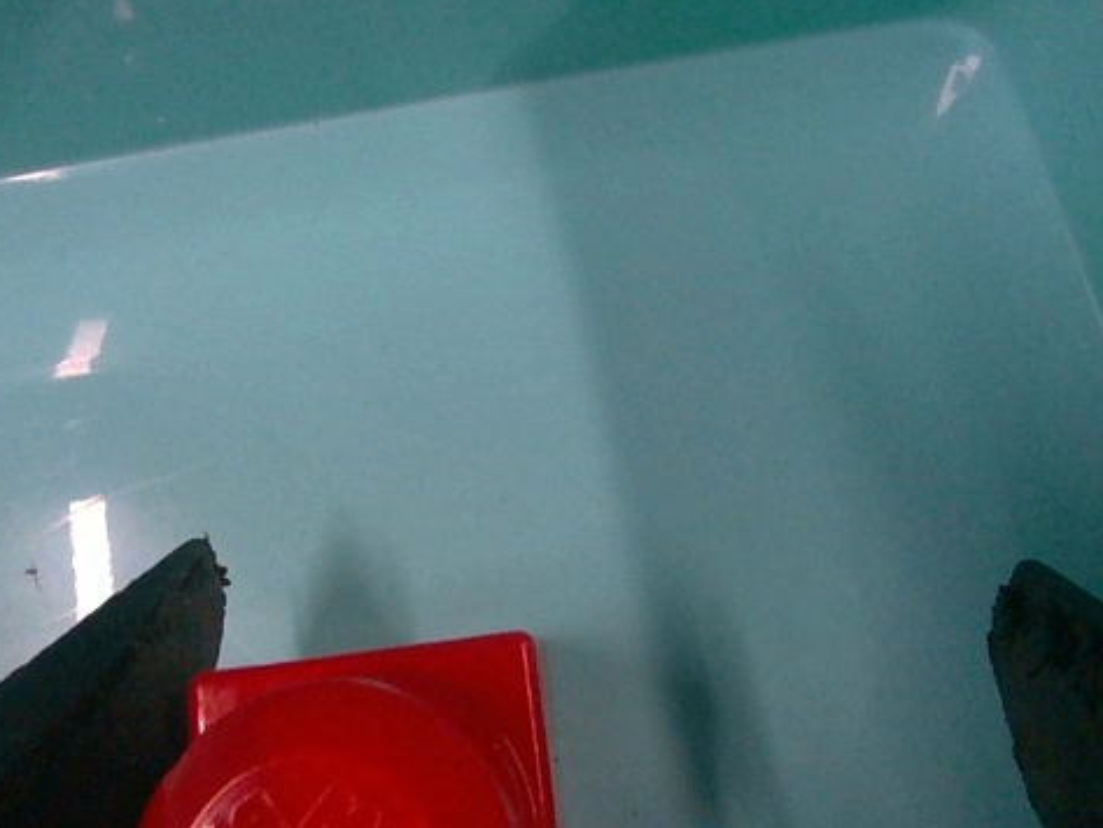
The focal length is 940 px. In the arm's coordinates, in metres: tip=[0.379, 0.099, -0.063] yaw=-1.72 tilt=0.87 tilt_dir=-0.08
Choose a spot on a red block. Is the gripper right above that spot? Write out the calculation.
Red block: at (357, 777)
Where the gripper would land: (600, 598)
Offset right in the image ~ -0.017 m
Offset up in the image ~ -0.018 m
Image right, in the arm's axes = (cos(yaw), sin(yaw)) = (cos(-1.72), sin(-1.72)) = (-0.149, -0.989)
Image up, in the arm's axes = (-sin(yaw), cos(yaw)) = (0.989, -0.149)
Move = offset right * image right + offset up * image up = -0.017 * (-0.149, -0.989) + (-0.018) * (0.989, -0.149) = (-0.015, 0.019) m
Target = tip + move = (0.379, 0.099) + (-0.015, 0.019) = (0.364, 0.118) m
Length of the move = sqrt((-0.015)**2 + 0.019**2) = 0.024 m
Lined up (within 0.02 m)? 0.024 >= 0.02, so no
